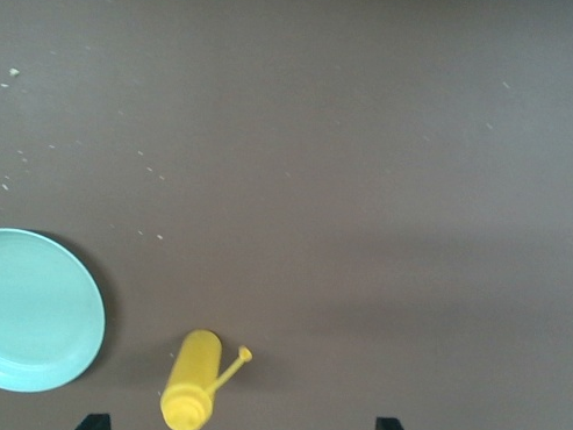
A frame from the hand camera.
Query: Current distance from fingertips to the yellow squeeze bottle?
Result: 26.2 cm
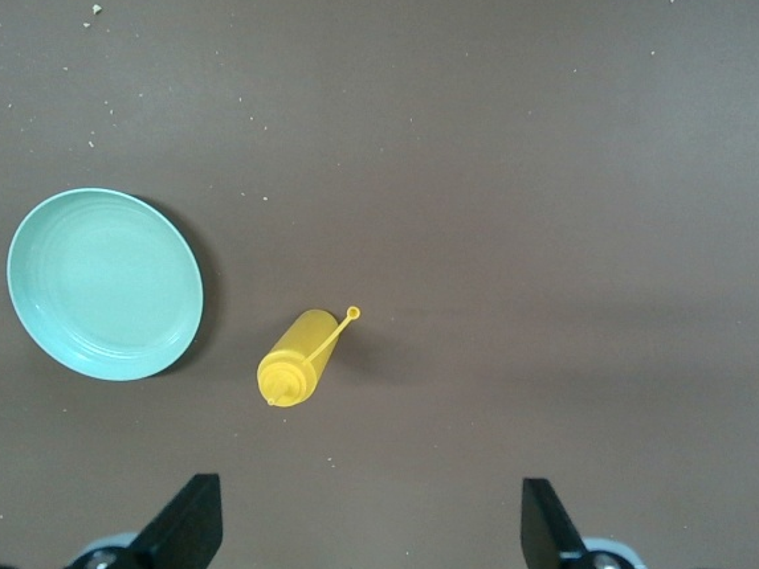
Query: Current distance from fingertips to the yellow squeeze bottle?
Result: 24.3 cm
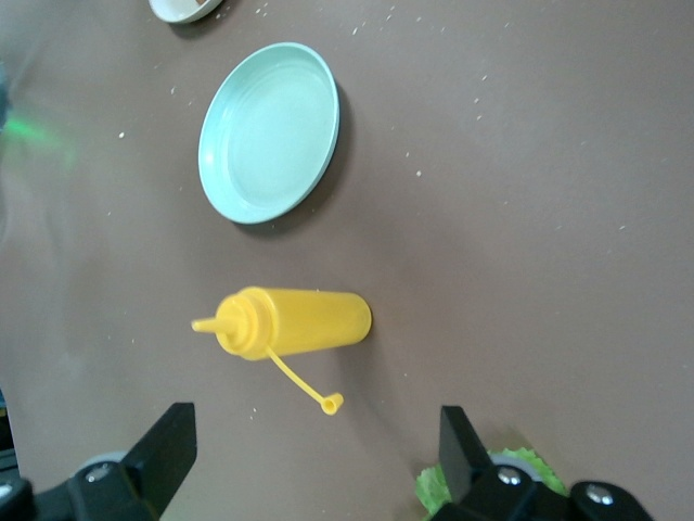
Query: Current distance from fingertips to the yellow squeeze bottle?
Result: 10.9 cm
